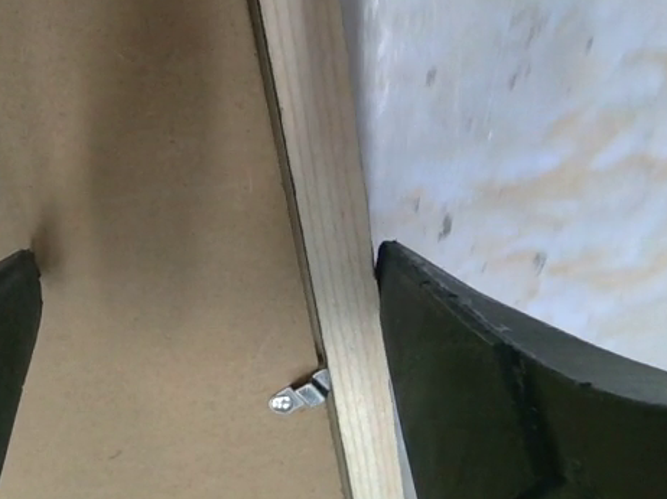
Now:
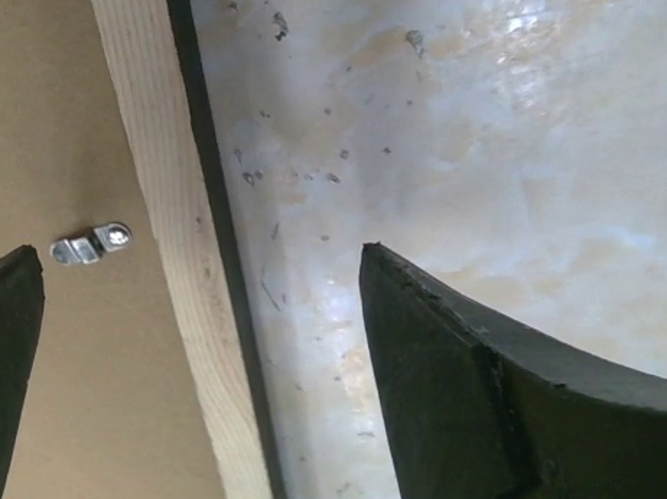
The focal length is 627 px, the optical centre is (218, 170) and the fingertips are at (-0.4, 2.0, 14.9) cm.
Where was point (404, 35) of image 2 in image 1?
[536, 252]
